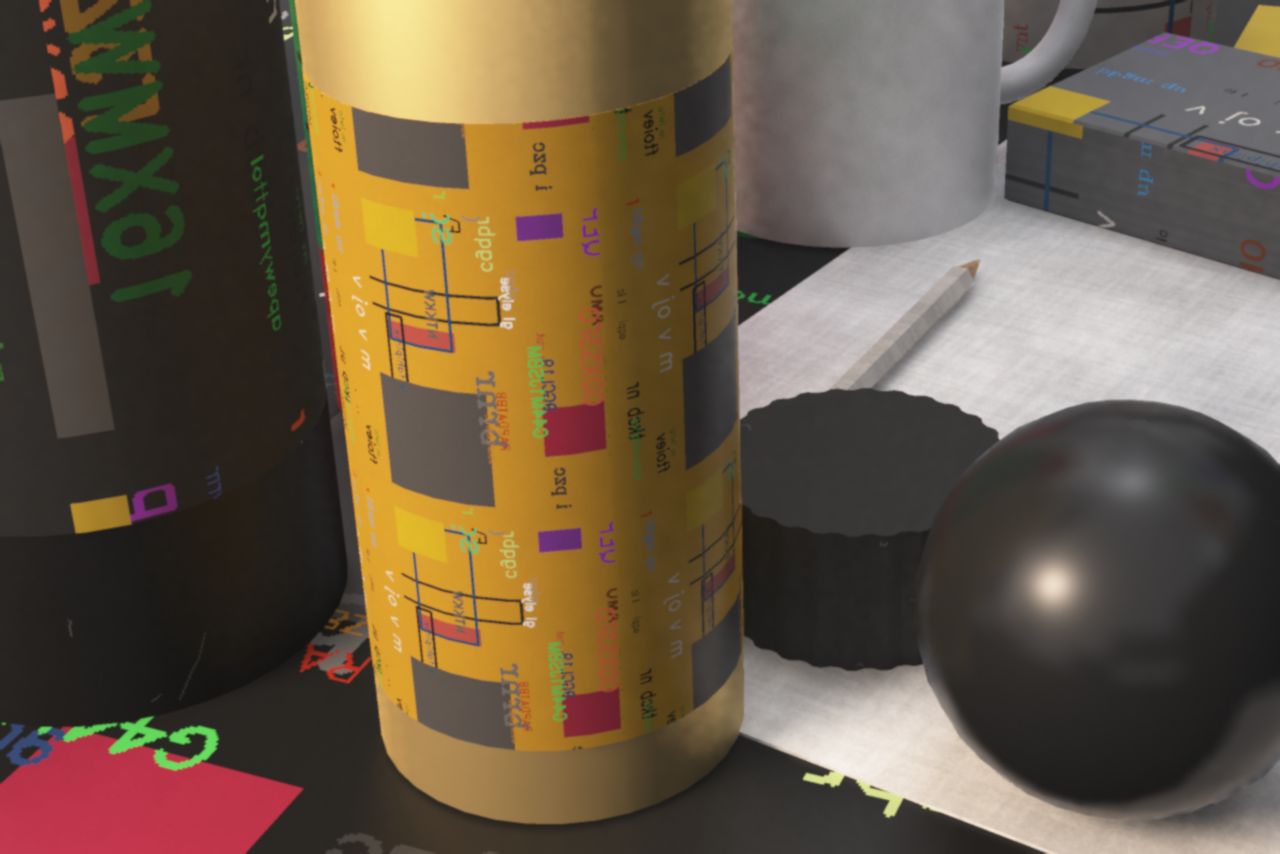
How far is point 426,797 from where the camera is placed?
1.190 ft

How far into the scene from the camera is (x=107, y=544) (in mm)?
368

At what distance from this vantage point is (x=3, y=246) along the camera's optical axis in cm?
34.0

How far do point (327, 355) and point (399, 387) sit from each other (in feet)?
0.64

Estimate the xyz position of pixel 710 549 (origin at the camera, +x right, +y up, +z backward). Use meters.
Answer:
(0.011, -0.020, -0.345)

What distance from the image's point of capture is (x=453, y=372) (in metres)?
0.32

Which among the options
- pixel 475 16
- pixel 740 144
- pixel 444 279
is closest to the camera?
pixel 475 16

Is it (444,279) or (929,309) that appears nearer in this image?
(444,279)

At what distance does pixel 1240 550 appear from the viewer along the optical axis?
0.31m

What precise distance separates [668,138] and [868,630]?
0.12 m

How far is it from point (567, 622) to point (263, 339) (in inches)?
3.15

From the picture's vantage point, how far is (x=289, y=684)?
1.291 feet

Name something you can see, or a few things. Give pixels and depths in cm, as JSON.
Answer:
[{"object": "cap", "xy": [845, 519], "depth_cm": 38.1}]

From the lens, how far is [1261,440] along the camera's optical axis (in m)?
0.46

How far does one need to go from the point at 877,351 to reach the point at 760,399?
2.9 centimetres

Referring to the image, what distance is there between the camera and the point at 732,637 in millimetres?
361

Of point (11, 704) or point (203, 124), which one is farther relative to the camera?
point (11, 704)

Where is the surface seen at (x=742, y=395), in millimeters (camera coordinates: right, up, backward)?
(23, 7, -485)
